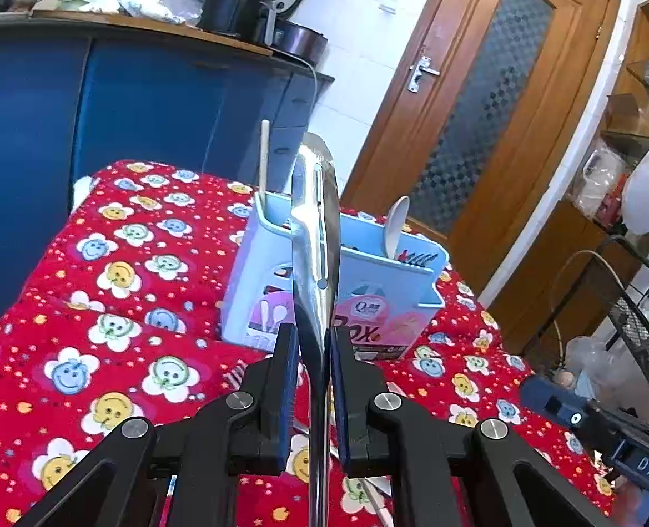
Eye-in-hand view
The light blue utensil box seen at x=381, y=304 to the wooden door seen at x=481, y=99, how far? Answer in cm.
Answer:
approx 141.4 cm
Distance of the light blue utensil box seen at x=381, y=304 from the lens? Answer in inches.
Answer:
About 10.8 in.
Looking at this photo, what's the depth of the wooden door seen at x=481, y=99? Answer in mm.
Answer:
Approximately 1280 mm.
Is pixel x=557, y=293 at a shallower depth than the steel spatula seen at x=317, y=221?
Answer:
no
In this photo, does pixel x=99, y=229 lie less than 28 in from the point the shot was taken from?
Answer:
yes
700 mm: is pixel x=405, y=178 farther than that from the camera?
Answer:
yes
